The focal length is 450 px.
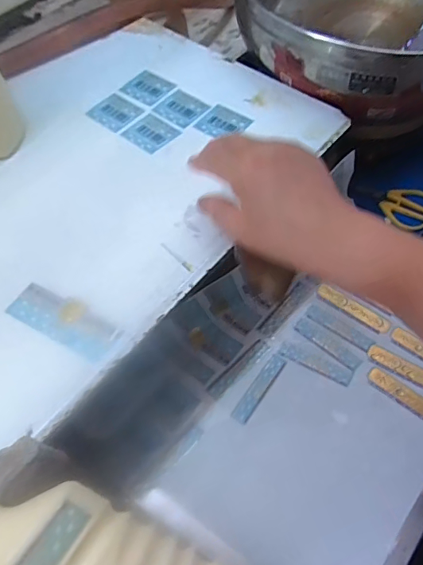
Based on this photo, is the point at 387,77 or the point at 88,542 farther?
the point at 387,77

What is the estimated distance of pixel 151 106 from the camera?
522 mm

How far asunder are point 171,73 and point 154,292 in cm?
28.3

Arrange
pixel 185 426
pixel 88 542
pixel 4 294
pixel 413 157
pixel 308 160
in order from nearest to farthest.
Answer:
1. pixel 88 542
2. pixel 308 160
3. pixel 4 294
4. pixel 185 426
5. pixel 413 157

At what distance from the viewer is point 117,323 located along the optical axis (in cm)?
37.2

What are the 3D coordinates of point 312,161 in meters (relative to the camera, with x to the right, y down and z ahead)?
(0.075, -0.085, 0.337)

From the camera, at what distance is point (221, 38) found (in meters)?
0.748

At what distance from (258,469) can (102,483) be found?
14.5 centimetres

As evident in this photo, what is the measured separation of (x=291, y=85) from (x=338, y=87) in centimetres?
5.9

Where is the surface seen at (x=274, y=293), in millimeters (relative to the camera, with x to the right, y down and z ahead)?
(54, 11, 377)

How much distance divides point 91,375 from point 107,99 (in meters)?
0.313

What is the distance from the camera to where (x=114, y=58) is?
1.855 feet

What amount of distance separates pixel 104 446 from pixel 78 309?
137mm

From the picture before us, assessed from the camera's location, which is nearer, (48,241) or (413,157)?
(48,241)

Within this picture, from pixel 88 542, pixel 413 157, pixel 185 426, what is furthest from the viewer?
pixel 413 157

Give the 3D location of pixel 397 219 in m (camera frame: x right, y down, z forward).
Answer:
(0.236, -0.078, 0.563)

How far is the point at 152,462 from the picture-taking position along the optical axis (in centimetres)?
42.9

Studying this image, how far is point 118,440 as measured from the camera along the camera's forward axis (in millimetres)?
431

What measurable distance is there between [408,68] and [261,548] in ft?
1.545

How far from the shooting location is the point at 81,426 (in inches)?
16.82

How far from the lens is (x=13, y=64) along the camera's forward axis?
56.8 cm

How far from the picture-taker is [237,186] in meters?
0.338

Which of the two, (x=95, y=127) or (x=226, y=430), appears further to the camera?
(x=95, y=127)
